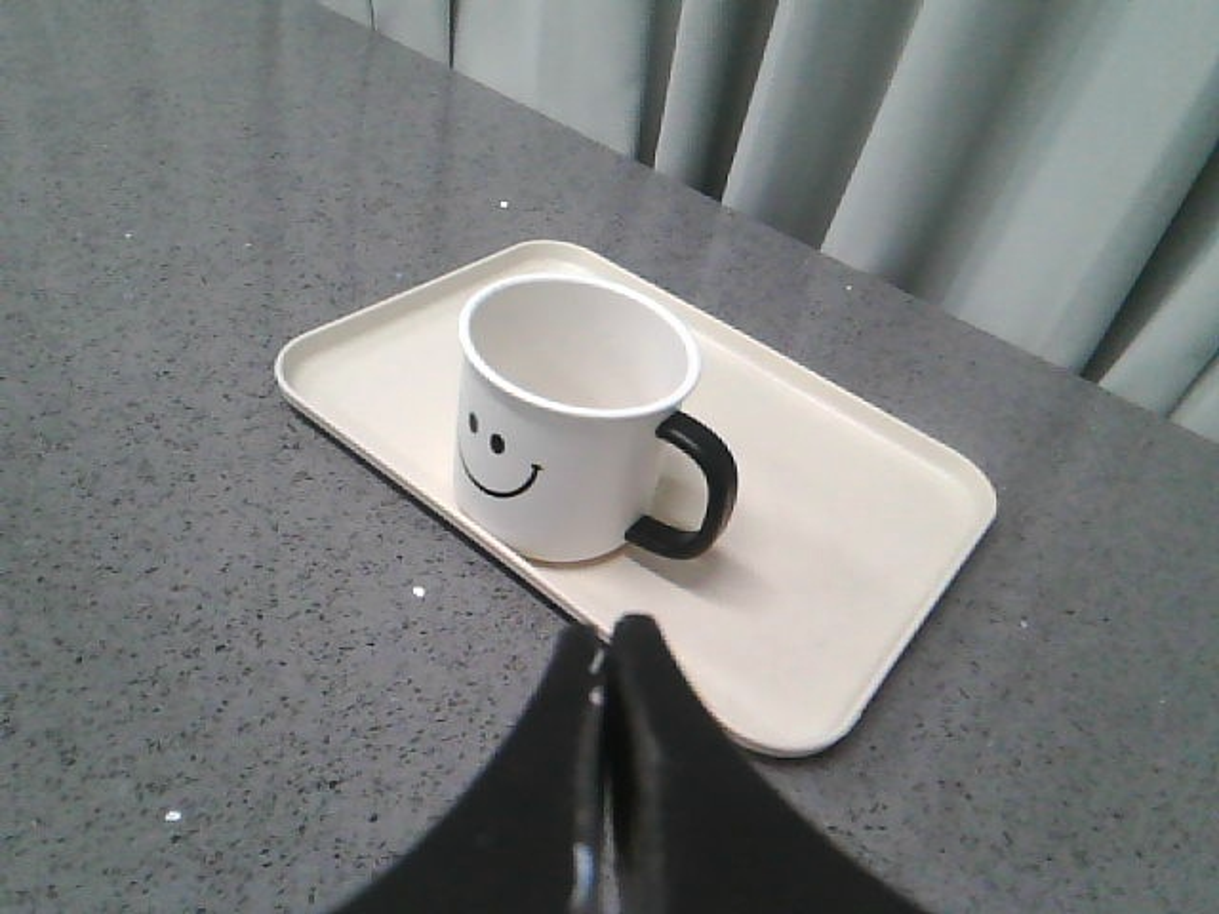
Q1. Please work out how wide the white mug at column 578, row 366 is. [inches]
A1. approx. 3.5 inches

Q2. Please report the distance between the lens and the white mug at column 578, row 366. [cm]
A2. approx. 41.3 centimeters

